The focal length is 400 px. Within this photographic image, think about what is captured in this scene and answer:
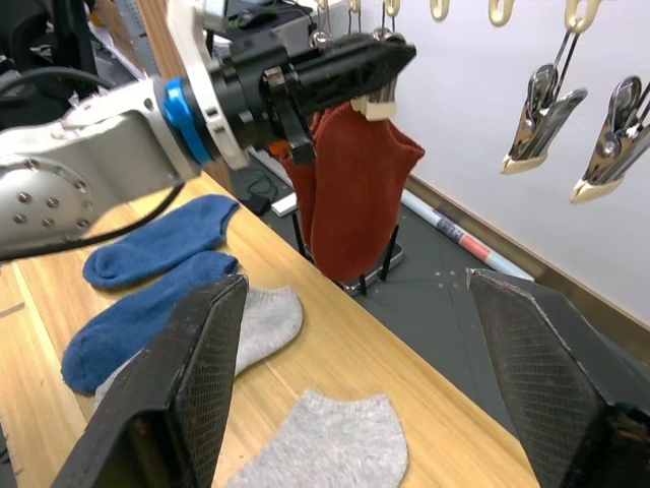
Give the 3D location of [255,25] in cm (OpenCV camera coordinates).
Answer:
(-17.0, -52.9, 96.6)

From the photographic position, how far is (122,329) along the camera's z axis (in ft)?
1.262

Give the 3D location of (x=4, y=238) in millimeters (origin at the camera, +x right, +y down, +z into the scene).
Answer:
(-172, -2, 211)

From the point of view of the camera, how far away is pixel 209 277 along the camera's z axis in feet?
1.409

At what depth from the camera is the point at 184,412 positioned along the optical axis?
0.061 metres

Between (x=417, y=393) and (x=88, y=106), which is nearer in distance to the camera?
(x=88, y=106)

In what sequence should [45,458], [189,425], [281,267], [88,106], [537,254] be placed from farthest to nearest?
1. [537,254]
2. [281,267]
3. [45,458]
4. [88,106]
5. [189,425]

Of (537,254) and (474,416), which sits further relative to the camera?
(537,254)

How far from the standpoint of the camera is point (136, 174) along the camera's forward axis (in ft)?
0.766

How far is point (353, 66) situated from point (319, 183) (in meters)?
0.150

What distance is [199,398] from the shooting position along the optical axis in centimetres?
6.8

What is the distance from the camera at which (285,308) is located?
0.401m

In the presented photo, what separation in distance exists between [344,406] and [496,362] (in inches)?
10.69

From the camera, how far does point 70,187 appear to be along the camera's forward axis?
8.39 inches

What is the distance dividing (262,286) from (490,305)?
35.1cm

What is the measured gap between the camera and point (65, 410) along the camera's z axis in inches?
13.84

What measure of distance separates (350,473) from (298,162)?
0.237 meters
